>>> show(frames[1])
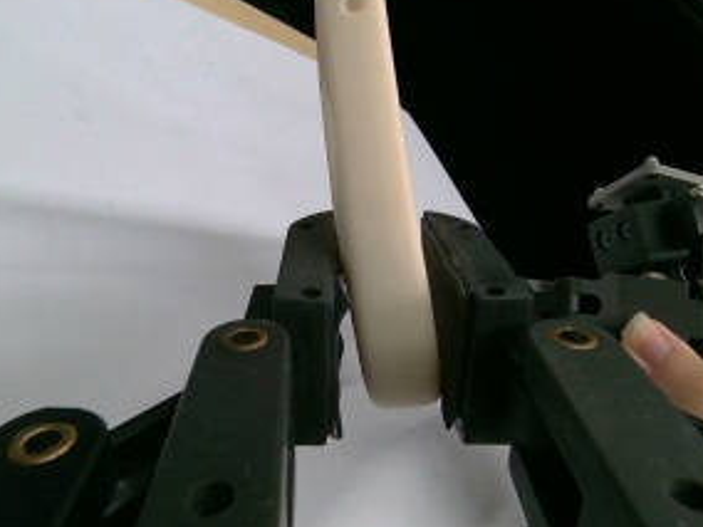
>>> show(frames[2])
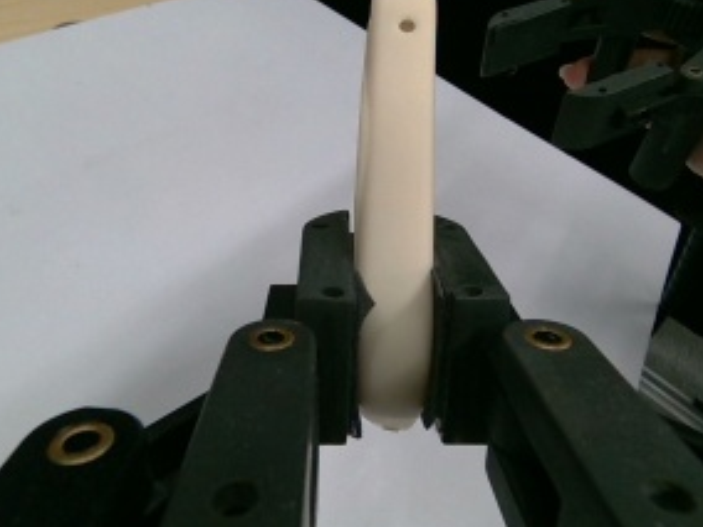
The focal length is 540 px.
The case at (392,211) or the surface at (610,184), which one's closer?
The case at (392,211).
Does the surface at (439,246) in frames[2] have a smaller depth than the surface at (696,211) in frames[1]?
Yes.
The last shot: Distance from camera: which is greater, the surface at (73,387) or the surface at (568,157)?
The surface at (568,157).
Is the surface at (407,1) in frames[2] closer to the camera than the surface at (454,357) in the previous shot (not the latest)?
No.
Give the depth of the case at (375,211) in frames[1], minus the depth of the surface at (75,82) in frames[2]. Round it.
-28 cm.
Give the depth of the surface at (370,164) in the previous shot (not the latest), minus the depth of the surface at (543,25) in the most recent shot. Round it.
-12 cm.
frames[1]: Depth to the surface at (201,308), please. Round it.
23 cm.
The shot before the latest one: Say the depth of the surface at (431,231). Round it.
11 cm.
